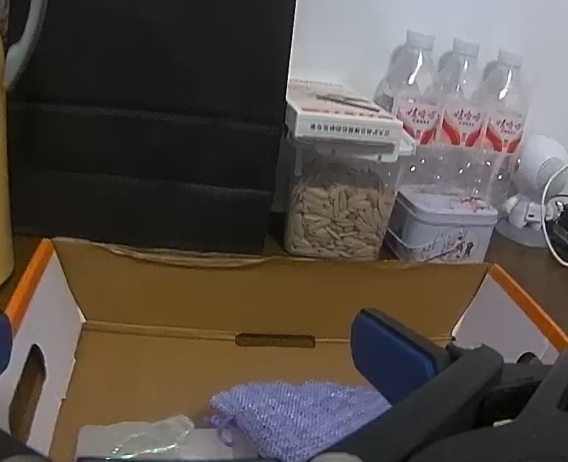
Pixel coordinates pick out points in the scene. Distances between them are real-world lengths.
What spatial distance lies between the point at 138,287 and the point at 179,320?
4.0cm

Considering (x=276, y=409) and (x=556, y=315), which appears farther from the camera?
(x=556, y=315)

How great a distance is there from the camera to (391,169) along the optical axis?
488 millimetres

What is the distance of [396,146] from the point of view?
0.466 meters

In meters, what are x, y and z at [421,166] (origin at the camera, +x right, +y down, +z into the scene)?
(0.157, -0.070, 0.589)

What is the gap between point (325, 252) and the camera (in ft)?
1.714

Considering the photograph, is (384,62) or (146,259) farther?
(384,62)

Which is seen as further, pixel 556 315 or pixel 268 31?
pixel 556 315

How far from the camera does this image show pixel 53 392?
27.7 cm

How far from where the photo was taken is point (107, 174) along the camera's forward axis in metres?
0.465

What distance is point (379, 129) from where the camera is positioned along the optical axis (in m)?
0.449

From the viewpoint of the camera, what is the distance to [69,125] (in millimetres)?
442

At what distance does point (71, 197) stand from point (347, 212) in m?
0.260

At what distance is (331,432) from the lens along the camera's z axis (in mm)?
244

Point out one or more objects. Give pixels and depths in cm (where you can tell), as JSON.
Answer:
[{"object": "black paper bag", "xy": [158, 62], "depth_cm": 43.6}, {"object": "clear iridescent bag", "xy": [147, 434]}, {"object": "lilac knitted pouch", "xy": [294, 413], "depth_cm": 25.7}, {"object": "tin", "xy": [440, 230], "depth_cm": 52.7}, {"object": "seed jar", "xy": [336, 198], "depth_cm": 49.8}, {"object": "open cardboard box", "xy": [186, 287], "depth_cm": 35.7}]

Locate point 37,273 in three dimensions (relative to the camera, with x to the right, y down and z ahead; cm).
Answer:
(-14.3, 2.7, 28.8)

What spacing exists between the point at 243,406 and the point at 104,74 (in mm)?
316

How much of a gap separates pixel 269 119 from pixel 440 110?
22.2 cm
